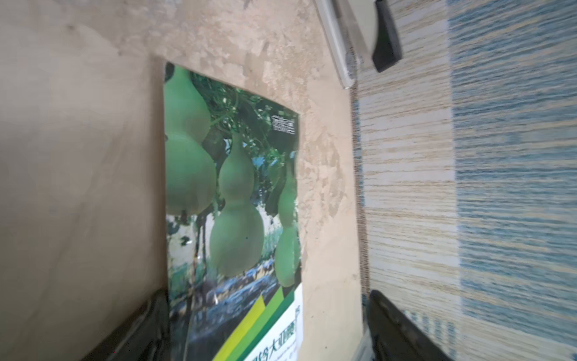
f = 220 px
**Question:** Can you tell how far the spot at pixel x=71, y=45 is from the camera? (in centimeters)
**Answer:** 6.7 cm

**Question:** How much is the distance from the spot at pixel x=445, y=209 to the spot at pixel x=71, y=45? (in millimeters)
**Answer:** 358 mm

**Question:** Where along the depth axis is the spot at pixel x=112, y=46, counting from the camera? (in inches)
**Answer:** 3.0 in

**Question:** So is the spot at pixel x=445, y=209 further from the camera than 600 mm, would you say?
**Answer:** No

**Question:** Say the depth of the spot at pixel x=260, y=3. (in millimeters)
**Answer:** 146 mm

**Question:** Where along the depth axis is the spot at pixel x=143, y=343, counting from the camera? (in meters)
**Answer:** 0.065 m

